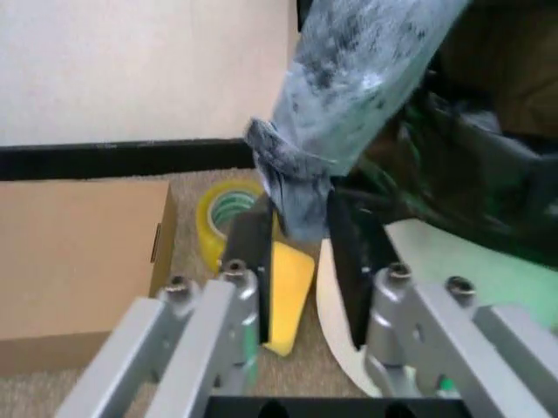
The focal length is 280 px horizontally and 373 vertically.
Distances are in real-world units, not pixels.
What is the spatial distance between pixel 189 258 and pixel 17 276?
0.619 feet

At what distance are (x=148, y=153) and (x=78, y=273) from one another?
0.738 ft

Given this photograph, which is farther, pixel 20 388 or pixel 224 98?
pixel 224 98

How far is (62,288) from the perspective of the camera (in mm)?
296

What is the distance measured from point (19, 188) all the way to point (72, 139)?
0.115 meters

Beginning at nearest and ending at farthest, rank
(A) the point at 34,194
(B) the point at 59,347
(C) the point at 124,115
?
(B) the point at 59,347 < (A) the point at 34,194 < (C) the point at 124,115

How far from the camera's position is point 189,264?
405mm

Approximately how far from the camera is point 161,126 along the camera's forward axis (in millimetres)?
478

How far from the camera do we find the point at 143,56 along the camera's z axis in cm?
41.6

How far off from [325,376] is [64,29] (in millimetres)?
483

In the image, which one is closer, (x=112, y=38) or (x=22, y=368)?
(x=22, y=368)

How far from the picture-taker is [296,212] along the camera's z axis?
138mm

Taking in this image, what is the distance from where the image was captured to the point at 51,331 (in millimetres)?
272

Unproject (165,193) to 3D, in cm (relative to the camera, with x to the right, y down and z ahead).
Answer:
(-15.9, -1.8, 39.5)

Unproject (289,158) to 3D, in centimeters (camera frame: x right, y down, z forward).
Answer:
(0.5, -1.7, 12.6)

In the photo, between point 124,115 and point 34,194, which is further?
point 124,115

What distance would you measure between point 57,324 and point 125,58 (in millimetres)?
288

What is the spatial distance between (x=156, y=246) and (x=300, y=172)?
0.892 feet

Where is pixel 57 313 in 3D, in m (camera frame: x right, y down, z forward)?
(-0.223, 0.077, 0.281)

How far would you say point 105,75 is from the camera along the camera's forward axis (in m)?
0.420

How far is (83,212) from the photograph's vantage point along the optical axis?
357 millimetres

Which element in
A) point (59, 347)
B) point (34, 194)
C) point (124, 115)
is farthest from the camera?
point (124, 115)

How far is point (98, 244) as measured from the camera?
1.094 feet
